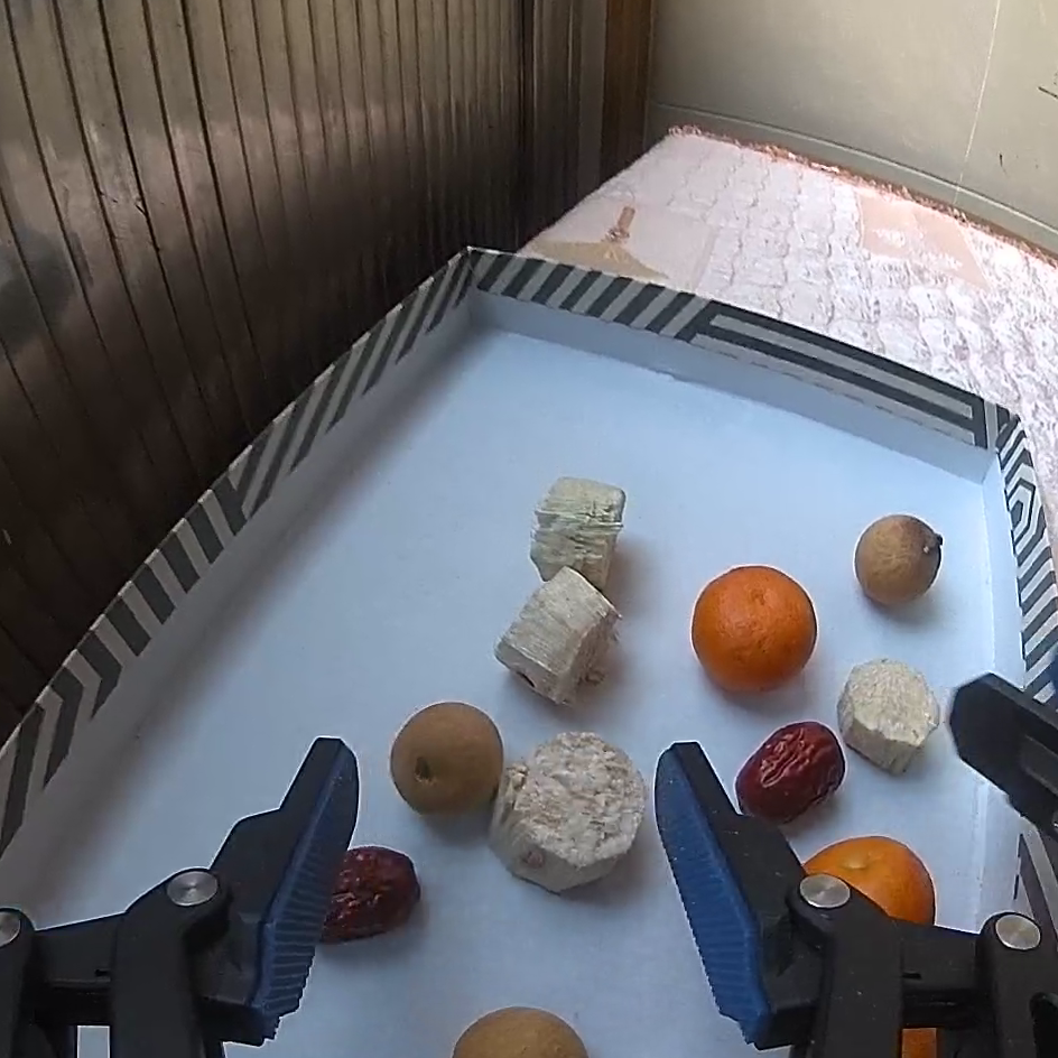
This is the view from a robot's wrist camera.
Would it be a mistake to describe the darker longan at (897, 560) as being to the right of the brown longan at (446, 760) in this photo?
no
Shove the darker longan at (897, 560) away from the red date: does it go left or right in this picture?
right
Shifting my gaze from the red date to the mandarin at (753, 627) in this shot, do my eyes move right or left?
right
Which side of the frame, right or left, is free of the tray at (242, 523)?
right
